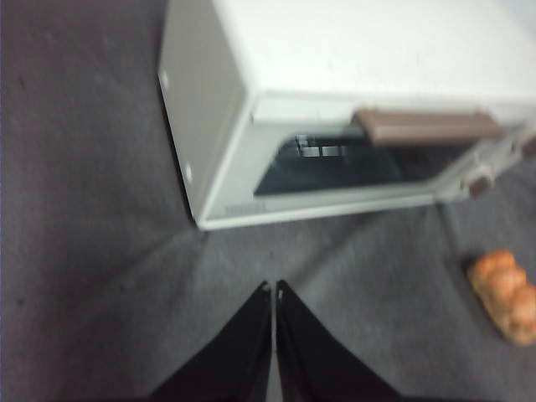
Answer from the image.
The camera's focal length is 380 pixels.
Q1. how far away is the handle located at (386, 127) from the camera in this shot
A1. 25.3 cm.

Q2. Find: distance between gripper tips and the bread located at (496, 276).
A2. 41.3 cm.

Q3. Am I to the right of the handle located at (386, 127), meaning I should slide left?
A3. No.

